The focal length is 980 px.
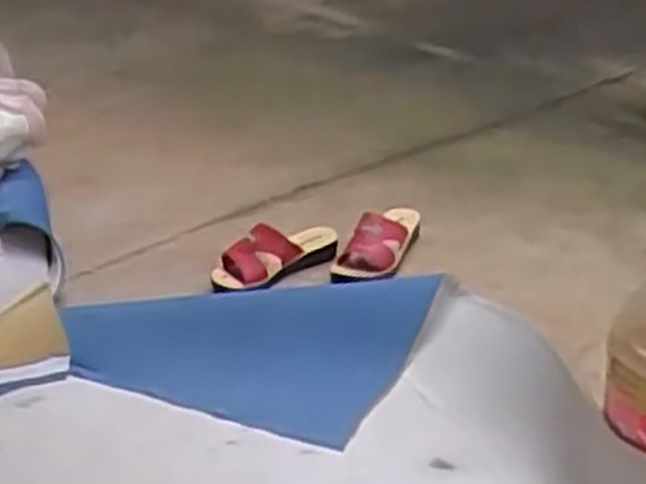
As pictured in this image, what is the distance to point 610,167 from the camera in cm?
174.4

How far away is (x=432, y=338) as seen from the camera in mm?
1301

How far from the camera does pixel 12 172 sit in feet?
5.62

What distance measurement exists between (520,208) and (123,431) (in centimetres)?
75.7

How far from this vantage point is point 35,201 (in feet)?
5.35

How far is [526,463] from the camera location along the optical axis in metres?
1.09

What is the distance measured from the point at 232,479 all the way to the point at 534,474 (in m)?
0.34

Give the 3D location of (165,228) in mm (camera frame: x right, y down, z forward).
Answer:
(-268, -22, 1641)

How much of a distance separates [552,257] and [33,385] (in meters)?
0.81

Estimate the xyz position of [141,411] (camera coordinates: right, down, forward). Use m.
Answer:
(-0.235, 0.219, 1.251)

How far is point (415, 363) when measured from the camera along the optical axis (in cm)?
127.5

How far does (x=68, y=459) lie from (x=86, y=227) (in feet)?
1.98

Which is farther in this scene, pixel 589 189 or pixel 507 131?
pixel 507 131

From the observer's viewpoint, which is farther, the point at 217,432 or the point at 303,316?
the point at 303,316

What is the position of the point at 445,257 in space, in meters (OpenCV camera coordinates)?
(0.195, 0.026, 1.585)

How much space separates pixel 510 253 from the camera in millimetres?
1583

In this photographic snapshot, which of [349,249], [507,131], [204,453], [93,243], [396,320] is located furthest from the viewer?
[507,131]

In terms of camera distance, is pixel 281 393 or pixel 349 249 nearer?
pixel 281 393

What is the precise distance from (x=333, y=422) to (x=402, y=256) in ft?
1.30

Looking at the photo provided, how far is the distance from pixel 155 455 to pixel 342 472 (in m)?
0.23

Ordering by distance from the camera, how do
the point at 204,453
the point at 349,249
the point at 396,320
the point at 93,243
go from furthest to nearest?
the point at 93,243 → the point at 349,249 → the point at 396,320 → the point at 204,453

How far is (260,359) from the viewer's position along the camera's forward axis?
1.31 m

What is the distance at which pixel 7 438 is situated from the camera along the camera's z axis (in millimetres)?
1217
